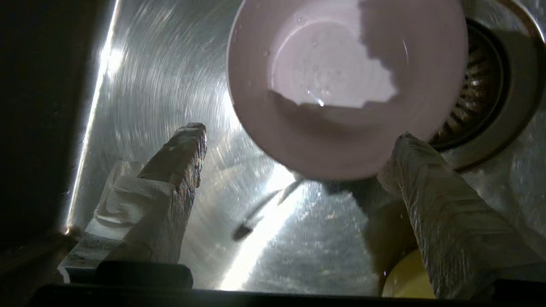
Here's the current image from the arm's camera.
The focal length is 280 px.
Q1. Any idea how far the spot at <275, 104> is from the spot at <288, 121>? Use cm.
A1. About 1.5 cm

Q2. From this vantage point, how far off is the spot at <288, 121>? Use cm.
A2. About 18.5 cm

Q3. What's the camera depth reading for the spot at <275, 104>? Use cm.
A3. About 18.6 cm

Q4. What's the camera's distance to the spot at <288, 125>? Use cm.
A4. About 18.4 cm

